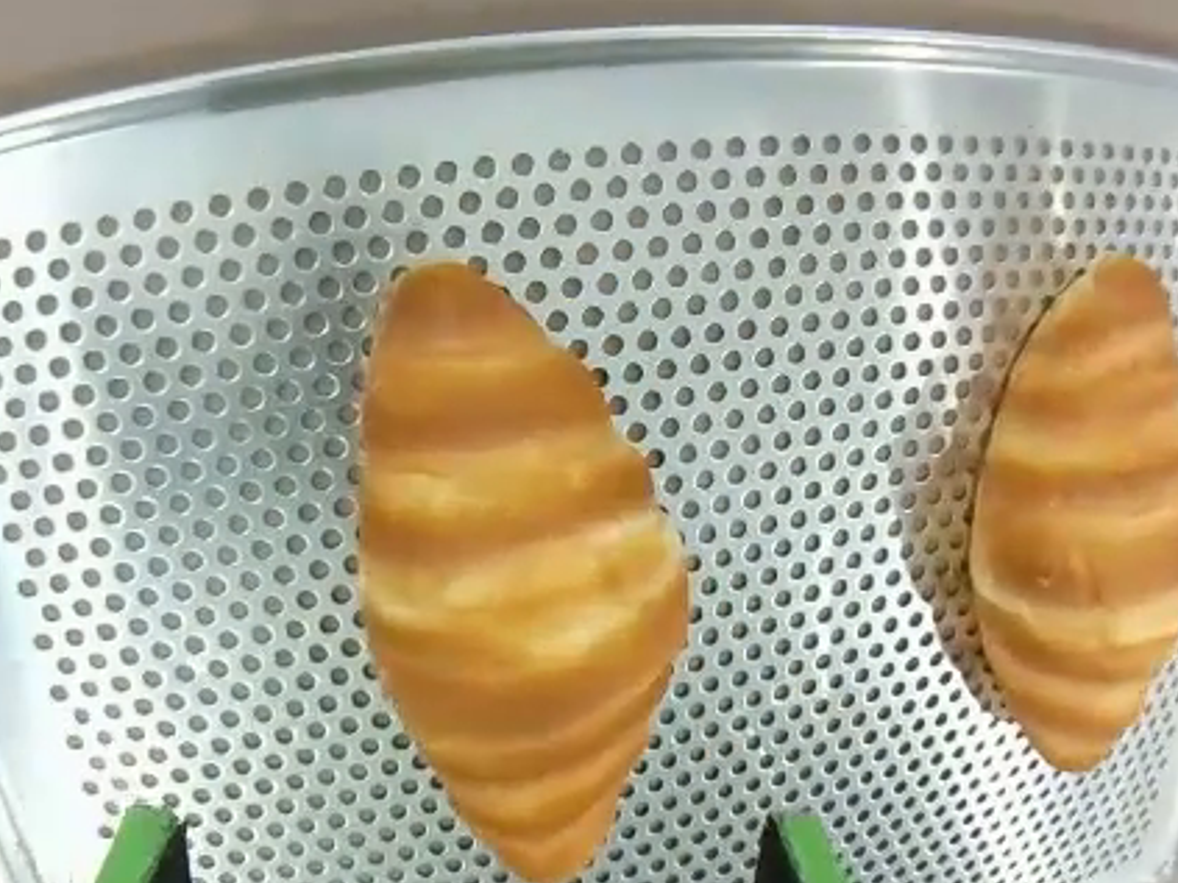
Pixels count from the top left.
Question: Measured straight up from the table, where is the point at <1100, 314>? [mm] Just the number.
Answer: 25

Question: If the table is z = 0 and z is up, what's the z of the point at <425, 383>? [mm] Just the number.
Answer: 32

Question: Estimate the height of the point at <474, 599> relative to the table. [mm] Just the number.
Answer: 46

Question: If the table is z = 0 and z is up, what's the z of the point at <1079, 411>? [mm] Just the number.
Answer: 30

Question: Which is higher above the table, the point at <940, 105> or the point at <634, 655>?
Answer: point at <634, 655>

